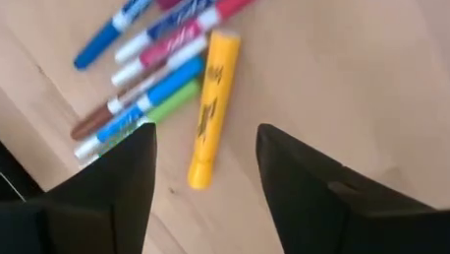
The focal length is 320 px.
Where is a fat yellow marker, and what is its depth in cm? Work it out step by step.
Pixel: (224, 39)
Edge pixels: (200, 108), (225, 112)
Apparent size = √((225 − 200)² + (112 − 108)²) = 25 px
Real size ≈ 1.7 cm
Depth = focal length × real size / apparent size = 320 × 1.7 / 25 = 21.8 cm
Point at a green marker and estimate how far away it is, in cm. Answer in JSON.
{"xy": [161, 111], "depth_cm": 24.2}
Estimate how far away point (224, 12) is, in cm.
20.5
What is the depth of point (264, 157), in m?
0.103
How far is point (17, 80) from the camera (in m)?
0.273
